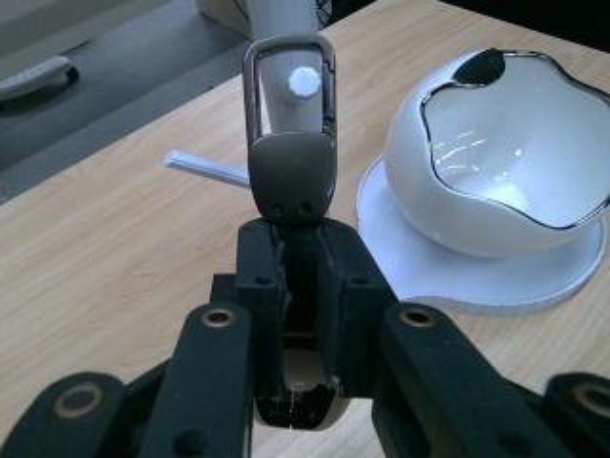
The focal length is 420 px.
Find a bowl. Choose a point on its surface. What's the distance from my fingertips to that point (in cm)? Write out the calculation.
Where the fingertips would meet: pixel (287, 256), depth ≈ 11.4 cm
Bowl: pixel (506, 153), depth ≈ 29.3 cm
Forward = object depth − fingertip depth = 29.3 − 11.4 = 17.9 cm
Right of the fingertips ≈ 17.1 cm
Down from the fingertips ≈ -6.1 cm
Distance = √(forward² + right² + down²) = √(17.9² + 17.1² + (-6.1)²) = 25.5 cm
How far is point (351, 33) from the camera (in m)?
0.499
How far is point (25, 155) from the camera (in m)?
1.530
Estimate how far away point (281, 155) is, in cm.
11.0
